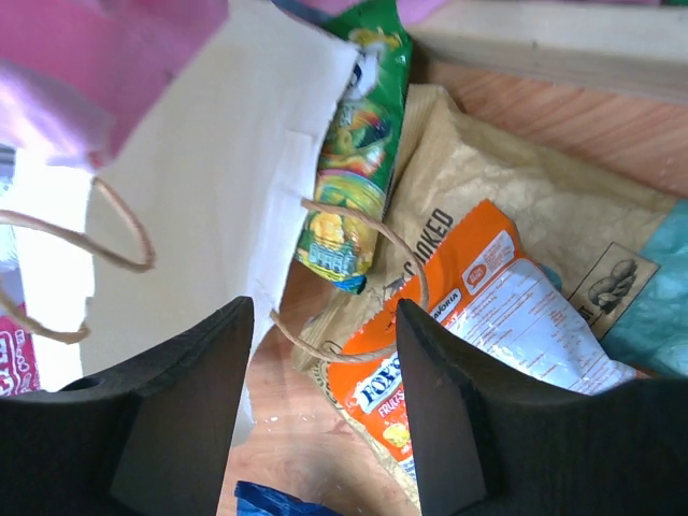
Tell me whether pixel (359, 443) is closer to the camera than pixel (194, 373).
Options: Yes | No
No
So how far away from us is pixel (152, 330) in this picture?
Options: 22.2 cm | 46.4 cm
22.2 cm
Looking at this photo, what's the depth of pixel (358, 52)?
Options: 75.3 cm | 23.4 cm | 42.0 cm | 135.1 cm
23.4 cm
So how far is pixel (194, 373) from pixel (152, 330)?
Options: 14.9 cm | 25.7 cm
14.9 cm
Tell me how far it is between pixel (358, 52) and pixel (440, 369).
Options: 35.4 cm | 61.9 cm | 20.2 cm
20.2 cm
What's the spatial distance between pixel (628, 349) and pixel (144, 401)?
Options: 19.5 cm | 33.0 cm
19.5 cm
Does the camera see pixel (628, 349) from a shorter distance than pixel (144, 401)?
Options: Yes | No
No
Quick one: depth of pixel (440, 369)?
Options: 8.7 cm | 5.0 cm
8.7 cm
